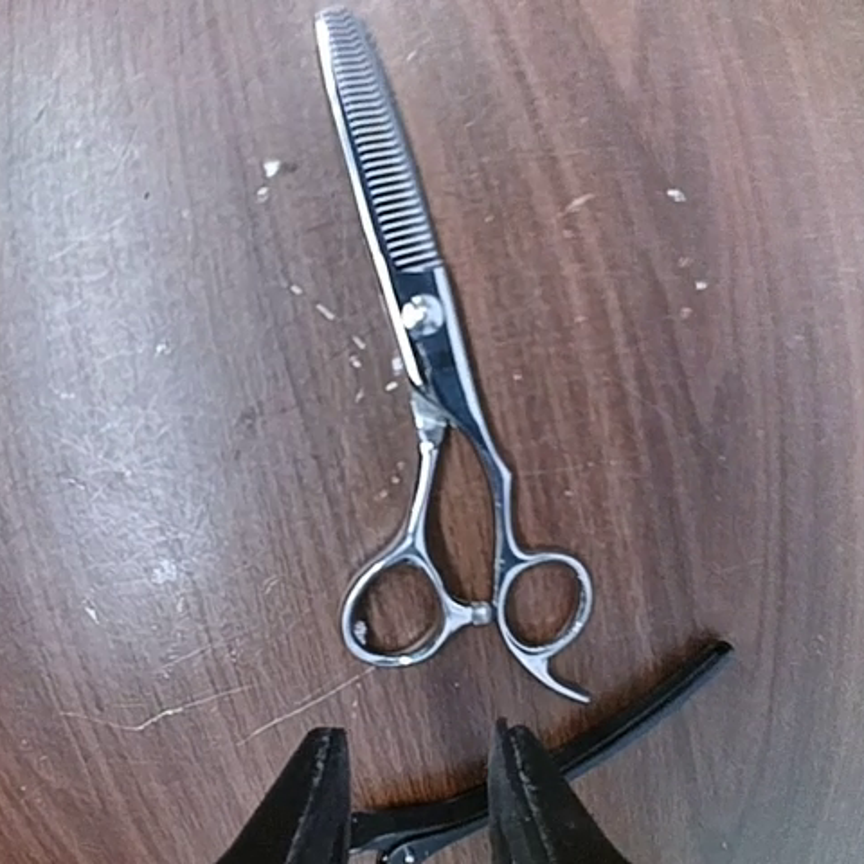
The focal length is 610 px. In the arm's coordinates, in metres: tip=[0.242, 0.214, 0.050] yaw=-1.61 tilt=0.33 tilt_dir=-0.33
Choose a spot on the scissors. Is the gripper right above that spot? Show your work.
Scissors: pixel (384, 171)
Spot straight below the gripper: (401, 653)
Offset right in the image ≈ -0.002 m
Offset up in the image ≈ 0.105 m
Image right, in the arm's axes = (cos(yaw), sin(yaw)) = (cos(-1.61), sin(-1.61)) = (-0.039, -0.999)
Image up, in the arm's axes = (-sin(yaw), cos(yaw)) = (0.999, -0.039)
Move = offset right × image right + offset up × image up = -0.002 × (-0.039, -0.999) + 0.105 × (0.999, -0.039) = (0.105, -0.002) m
Target = tip + move = (0.242, 0.214) + (0.105, -0.002) = (0.347, 0.212) m
Distance to move = √(0.105² + (-0.002)²) = 0.105 m
Lined up (within 0.02 m)? 0.105 ≥ 0.02, so no
